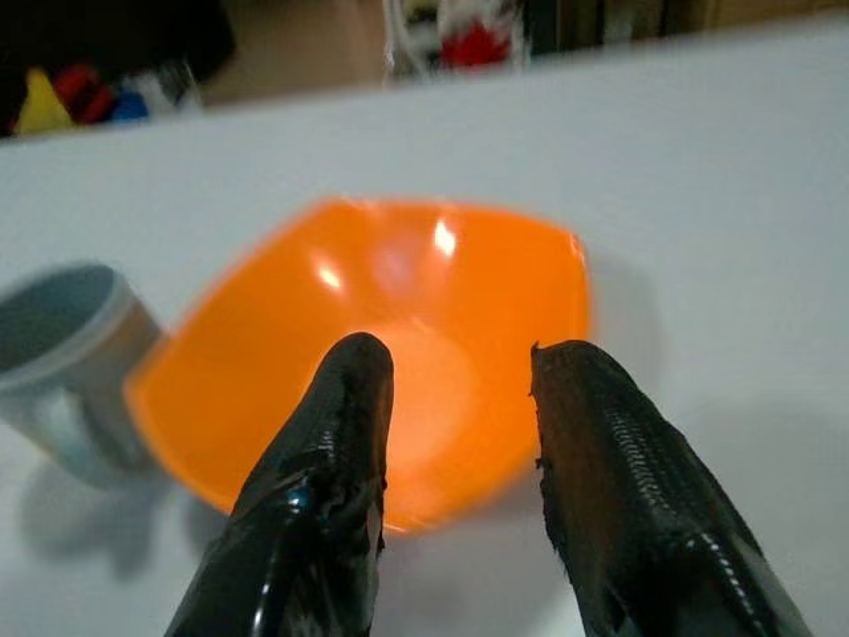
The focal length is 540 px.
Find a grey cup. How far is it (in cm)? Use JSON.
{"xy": [45, 368], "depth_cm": 21.9}
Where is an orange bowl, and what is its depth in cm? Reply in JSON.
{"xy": [458, 284], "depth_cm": 30.5}
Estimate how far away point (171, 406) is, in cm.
23.3
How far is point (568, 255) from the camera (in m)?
0.255
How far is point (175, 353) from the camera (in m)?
0.253
